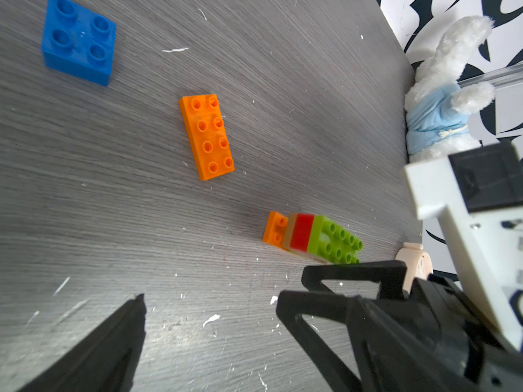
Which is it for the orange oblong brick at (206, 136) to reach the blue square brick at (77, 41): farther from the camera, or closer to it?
Closer.
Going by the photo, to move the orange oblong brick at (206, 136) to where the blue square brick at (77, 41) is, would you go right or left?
Left.
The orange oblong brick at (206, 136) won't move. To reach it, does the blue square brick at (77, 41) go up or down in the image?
Down.
